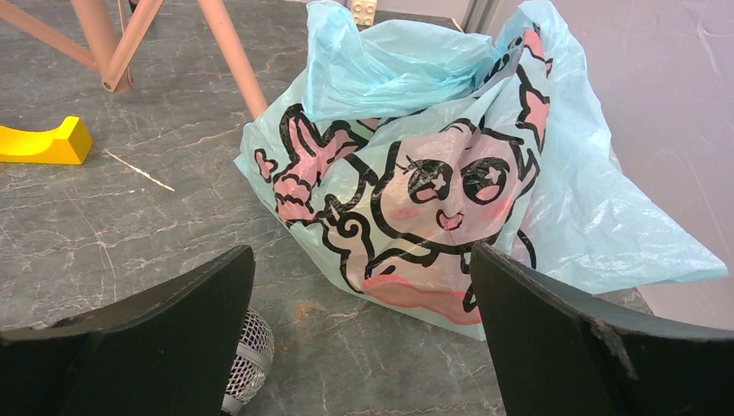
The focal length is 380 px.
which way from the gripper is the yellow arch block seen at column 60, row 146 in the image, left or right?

Left

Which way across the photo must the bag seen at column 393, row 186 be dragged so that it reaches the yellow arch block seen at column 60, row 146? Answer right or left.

Left

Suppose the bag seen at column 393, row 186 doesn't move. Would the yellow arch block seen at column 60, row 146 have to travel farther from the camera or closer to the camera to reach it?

Closer

